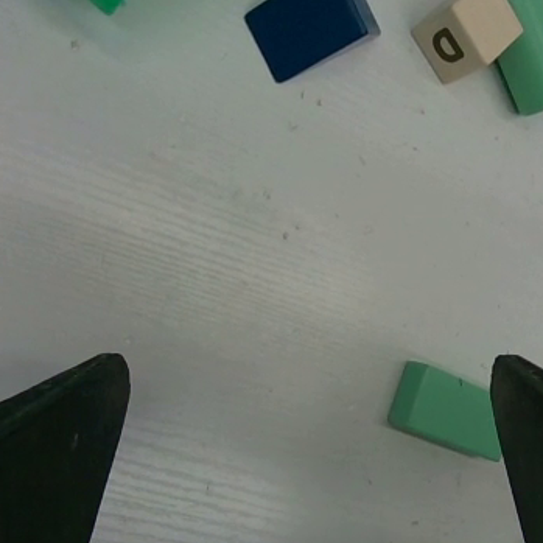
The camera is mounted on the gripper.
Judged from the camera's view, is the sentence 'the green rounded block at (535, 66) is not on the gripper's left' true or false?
True
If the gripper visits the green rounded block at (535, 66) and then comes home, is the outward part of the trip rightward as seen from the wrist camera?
Yes
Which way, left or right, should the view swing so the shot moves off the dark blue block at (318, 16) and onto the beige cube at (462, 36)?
Right
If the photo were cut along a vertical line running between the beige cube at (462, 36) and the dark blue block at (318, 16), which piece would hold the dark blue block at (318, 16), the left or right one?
Left
